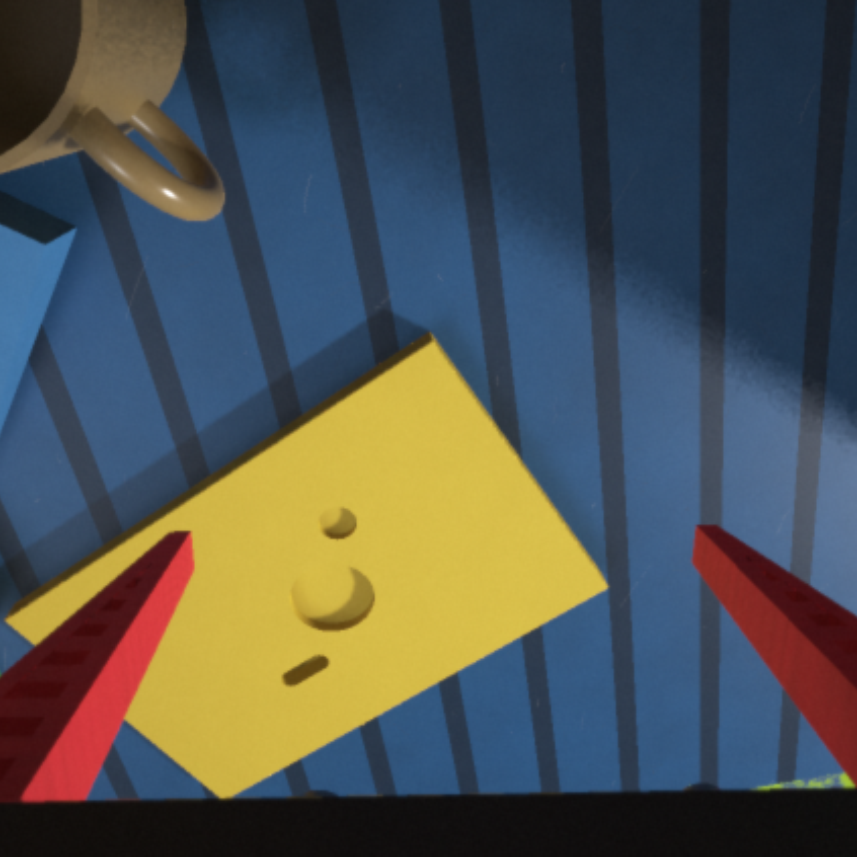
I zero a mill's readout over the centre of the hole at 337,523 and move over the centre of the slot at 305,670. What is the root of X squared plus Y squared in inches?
3.2

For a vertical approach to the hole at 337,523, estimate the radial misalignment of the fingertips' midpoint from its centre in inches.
3.4

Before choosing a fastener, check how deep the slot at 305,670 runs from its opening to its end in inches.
0.4

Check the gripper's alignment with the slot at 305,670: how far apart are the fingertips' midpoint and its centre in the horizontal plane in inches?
6.6

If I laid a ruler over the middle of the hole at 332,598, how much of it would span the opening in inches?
1.4

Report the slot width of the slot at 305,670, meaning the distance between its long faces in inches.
0.4

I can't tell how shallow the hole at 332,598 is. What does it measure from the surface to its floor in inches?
0.2

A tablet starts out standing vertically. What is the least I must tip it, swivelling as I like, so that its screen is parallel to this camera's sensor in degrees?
62

